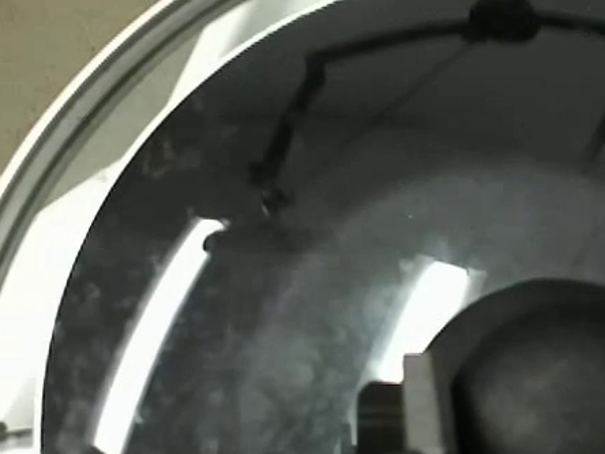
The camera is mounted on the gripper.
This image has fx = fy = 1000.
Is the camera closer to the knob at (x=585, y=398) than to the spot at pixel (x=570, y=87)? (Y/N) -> Y
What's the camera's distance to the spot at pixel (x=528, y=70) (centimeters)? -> 23.1 cm, roughly.
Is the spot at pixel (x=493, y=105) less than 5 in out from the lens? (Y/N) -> N
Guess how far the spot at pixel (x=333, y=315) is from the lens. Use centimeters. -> About 23.6 cm from the camera.
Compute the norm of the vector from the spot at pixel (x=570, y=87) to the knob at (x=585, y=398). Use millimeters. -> Just about 96 mm.
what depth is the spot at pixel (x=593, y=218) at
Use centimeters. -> The depth is 23.2 cm.
